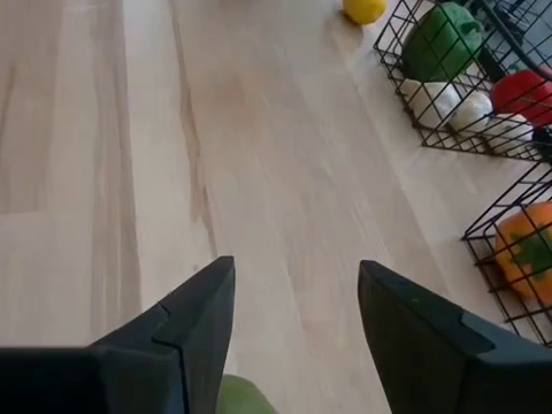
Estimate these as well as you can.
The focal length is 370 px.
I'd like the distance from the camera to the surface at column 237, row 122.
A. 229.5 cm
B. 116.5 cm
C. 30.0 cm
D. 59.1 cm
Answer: C
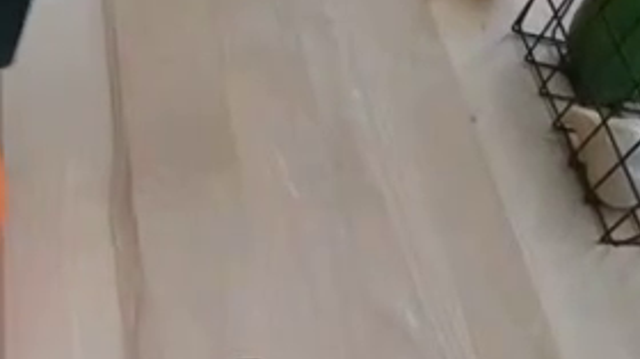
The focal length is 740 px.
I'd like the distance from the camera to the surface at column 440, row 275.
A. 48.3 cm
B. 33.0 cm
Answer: B
